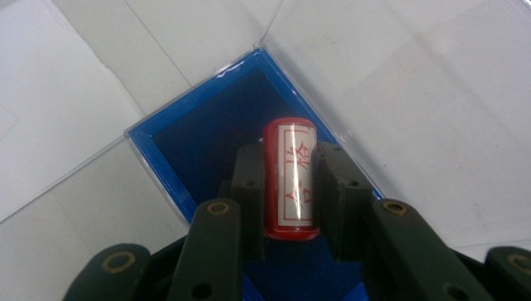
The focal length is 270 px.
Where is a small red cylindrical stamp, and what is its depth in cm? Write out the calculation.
Position in the image: (289, 136)
Opposite edges: (290, 118), (291, 238)
Apparent size = √((291 − 290)² + (238 − 118)²) = 120 px
True size ≈ 3.9 cm
Depth = focal length × true size ÷ apparent size = 270 × 3.9 ÷ 120 = 8.8 cm
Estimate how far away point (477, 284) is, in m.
0.048
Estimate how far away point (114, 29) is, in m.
0.161
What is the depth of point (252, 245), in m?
0.076
